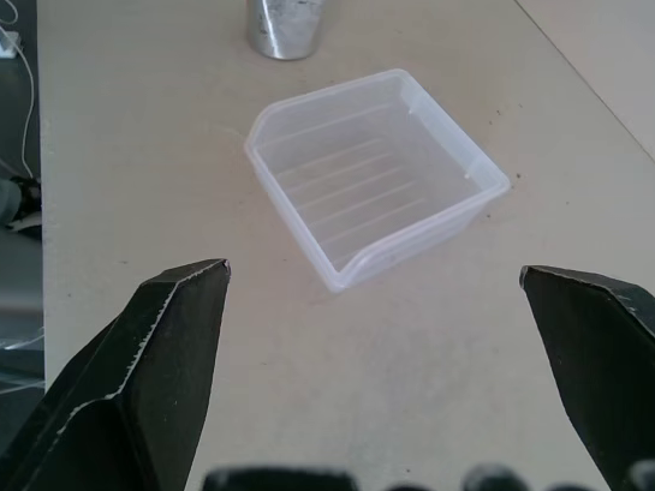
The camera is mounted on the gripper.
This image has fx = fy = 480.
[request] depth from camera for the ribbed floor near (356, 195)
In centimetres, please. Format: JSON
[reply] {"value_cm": 32.0}
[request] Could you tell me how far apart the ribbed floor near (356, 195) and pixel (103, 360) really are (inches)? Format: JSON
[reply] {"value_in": 10.4}
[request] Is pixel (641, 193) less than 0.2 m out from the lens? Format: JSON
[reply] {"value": false}
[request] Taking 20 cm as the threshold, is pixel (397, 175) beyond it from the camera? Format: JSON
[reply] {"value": true}
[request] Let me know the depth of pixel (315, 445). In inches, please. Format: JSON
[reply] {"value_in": 9.6}
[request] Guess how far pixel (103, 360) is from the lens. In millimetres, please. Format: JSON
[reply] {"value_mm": 64}
